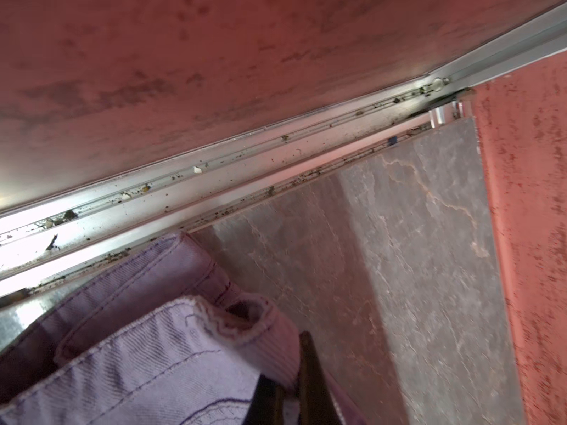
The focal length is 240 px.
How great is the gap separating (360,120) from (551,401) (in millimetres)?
465

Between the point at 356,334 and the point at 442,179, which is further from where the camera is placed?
the point at 442,179

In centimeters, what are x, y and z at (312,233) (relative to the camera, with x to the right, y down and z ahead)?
(2.6, 1.8, 21.4)

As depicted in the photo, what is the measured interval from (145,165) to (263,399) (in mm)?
205

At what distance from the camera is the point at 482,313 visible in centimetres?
29.9

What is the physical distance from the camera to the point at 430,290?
0.876ft

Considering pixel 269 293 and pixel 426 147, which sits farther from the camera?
pixel 426 147

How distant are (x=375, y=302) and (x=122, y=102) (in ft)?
0.822

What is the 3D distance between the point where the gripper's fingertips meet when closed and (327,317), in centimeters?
14.2

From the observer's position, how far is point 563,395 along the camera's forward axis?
0.315 m

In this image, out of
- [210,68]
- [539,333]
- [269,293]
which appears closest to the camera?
[210,68]

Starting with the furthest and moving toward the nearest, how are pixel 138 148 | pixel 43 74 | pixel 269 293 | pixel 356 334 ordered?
pixel 356 334 > pixel 269 293 > pixel 138 148 > pixel 43 74

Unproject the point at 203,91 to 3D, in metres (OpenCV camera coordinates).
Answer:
(-0.033, -0.046, 0.099)

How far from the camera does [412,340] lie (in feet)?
0.861

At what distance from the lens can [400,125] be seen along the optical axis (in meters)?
0.260

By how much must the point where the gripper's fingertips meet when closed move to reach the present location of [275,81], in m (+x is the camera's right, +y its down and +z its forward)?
(-0.007, -0.112, 0.025)

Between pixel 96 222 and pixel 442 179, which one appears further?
pixel 442 179

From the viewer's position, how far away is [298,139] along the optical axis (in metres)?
0.260

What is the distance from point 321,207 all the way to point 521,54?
0.794 feet

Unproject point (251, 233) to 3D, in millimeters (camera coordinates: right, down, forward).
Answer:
(-26, 16, 197)

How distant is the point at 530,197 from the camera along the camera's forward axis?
27.3cm

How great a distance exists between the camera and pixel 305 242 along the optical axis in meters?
0.213

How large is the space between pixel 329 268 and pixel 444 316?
0.170 meters

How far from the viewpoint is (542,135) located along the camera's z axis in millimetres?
245

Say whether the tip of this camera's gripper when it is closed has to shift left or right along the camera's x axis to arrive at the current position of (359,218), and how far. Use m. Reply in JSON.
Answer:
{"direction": "right", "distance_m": 0.072}

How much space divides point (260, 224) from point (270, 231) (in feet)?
0.034

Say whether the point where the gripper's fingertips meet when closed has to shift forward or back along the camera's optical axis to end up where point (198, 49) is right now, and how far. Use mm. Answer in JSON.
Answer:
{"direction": "back", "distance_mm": 28}
